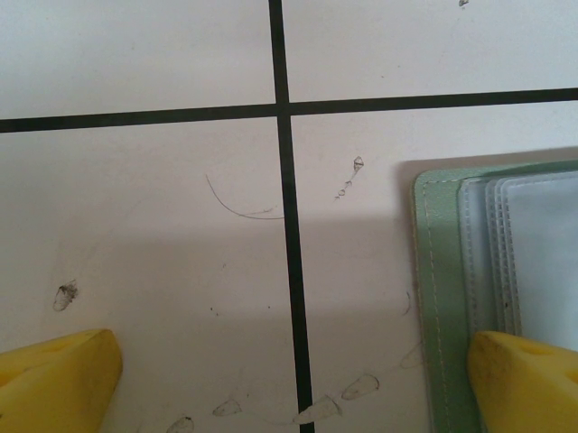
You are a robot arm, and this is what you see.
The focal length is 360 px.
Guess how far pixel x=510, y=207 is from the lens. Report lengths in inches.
approximately 4.0 in
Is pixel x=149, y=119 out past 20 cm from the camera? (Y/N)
N
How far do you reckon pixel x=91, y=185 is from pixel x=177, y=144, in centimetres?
approximately 2.6 cm
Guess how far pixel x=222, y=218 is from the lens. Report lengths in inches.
approximately 3.9 in
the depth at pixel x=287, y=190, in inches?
approximately 4.0 in
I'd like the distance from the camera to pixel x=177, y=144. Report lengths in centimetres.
approximately 10.2 cm
